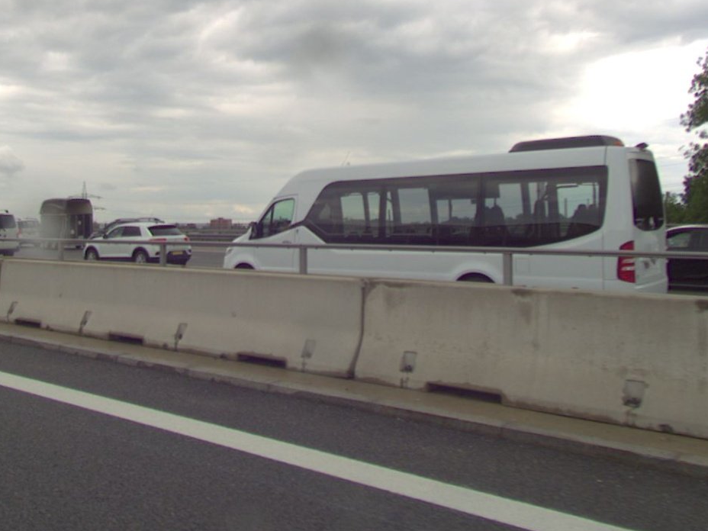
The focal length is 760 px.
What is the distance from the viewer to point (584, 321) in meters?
5.60

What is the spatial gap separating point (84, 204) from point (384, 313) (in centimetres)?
3606

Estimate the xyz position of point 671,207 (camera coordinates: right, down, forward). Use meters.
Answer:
(4.27, -0.81, 11.14)

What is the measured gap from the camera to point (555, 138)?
477 inches

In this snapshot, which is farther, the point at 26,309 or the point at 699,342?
the point at 26,309

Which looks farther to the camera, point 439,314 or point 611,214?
point 611,214

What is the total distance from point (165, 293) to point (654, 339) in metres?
4.75

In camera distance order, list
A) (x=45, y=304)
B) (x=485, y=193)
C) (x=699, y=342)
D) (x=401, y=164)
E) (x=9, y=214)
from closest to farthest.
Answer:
(x=699, y=342), (x=45, y=304), (x=401, y=164), (x=485, y=193), (x=9, y=214)

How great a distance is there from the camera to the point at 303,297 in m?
6.95

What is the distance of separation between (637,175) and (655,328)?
6367 mm

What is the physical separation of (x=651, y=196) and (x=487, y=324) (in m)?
6.21

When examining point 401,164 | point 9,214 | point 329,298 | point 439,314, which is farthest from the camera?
point 9,214

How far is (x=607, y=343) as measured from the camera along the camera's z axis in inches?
216

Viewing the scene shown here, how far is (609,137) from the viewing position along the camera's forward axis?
1169 centimetres

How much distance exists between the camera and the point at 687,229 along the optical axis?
36.7 feet

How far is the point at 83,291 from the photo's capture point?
29.0ft

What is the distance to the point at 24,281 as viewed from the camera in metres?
9.59

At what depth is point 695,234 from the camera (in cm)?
1095

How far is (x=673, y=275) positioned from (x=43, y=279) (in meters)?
8.48

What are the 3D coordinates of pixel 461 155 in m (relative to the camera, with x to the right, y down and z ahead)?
(1.74, -1.79, 12.87)

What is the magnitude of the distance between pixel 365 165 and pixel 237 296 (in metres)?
7.05

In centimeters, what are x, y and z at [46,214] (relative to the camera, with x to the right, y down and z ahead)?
(-1632, -263, 3861)

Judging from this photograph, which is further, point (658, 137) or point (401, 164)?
point (401, 164)
